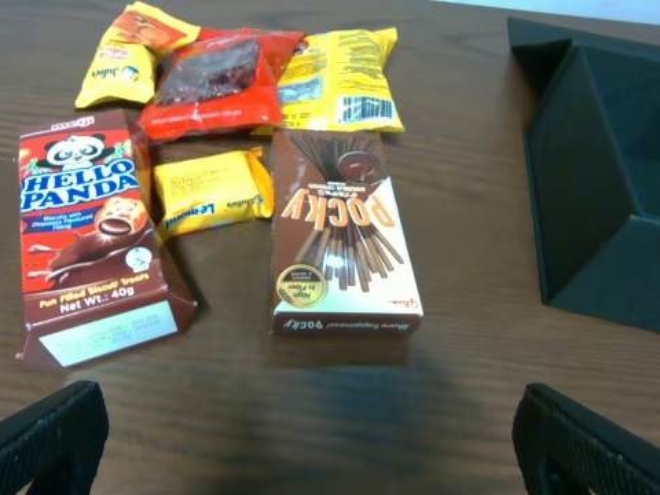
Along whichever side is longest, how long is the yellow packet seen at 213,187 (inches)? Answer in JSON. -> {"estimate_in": 2.6}
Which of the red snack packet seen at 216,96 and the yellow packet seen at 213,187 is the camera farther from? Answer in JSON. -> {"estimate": "red snack packet"}
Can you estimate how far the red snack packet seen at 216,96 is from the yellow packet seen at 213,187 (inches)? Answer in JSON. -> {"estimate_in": 3.2}
